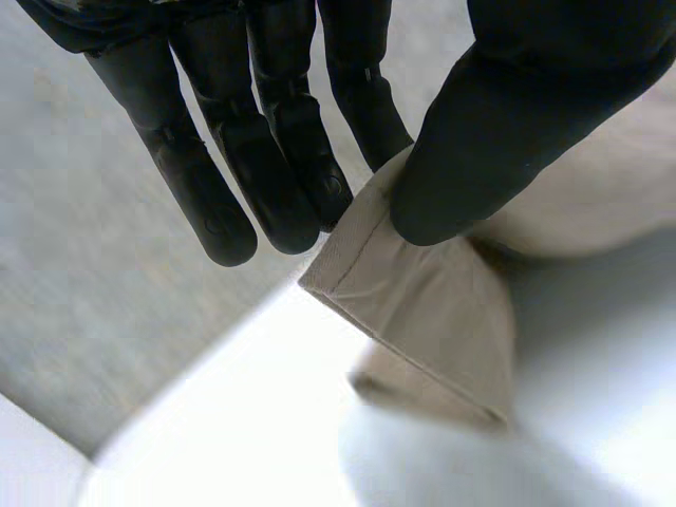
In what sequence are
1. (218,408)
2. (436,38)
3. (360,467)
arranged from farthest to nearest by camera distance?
(436,38), (218,408), (360,467)

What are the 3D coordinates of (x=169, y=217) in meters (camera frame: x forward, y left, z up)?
(0.603, 0.247, 0.058)

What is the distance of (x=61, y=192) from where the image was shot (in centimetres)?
55.5

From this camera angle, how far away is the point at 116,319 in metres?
0.599

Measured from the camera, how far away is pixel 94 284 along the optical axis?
58.4 cm

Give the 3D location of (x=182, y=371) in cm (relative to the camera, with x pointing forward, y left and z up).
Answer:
(63.7, 24.2, -17.6)

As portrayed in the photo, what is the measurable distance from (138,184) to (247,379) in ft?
1.034

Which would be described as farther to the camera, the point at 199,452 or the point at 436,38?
the point at 436,38

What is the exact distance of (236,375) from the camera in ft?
1.747

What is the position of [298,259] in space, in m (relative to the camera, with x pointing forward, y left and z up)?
(0.671, 0.066, -0.004)

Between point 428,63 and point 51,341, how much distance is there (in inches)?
28.48

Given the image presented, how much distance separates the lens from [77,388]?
0.595 meters

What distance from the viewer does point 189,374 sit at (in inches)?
24.22

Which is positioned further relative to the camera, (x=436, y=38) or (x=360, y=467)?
(x=436, y=38)

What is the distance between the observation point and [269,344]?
0.544m

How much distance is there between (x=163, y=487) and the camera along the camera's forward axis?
0.431 metres

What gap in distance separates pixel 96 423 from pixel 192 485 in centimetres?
29.6

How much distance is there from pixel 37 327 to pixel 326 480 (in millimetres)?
477

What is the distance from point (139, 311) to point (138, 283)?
0.041 m

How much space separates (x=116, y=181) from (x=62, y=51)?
17.4 cm

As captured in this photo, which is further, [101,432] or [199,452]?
[101,432]

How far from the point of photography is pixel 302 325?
1.754 ft

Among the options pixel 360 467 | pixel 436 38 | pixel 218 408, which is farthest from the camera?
pixel 436 38
